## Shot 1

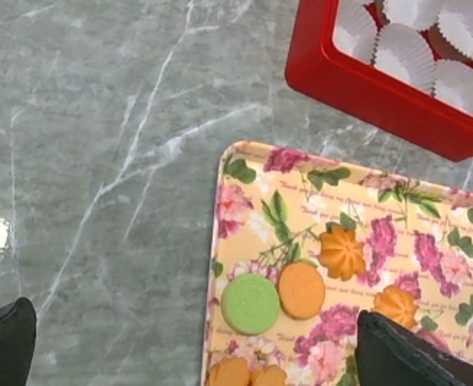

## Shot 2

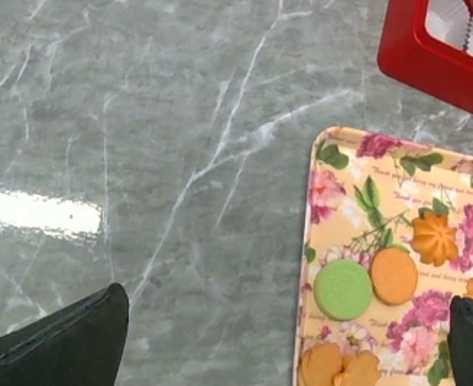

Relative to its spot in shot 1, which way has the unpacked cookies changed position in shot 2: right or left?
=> right
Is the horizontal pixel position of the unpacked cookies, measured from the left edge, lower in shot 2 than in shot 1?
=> no
